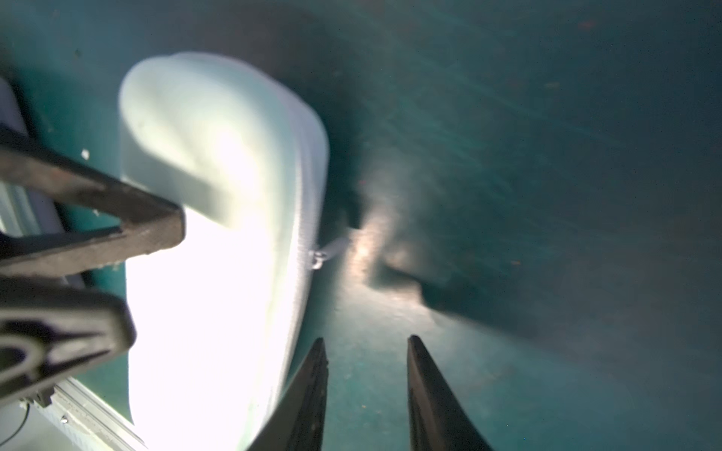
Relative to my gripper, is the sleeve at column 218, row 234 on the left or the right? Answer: Left
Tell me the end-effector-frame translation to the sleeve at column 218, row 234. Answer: Left 5.3 cm / up 4.0 cm / forward 1.7 cm
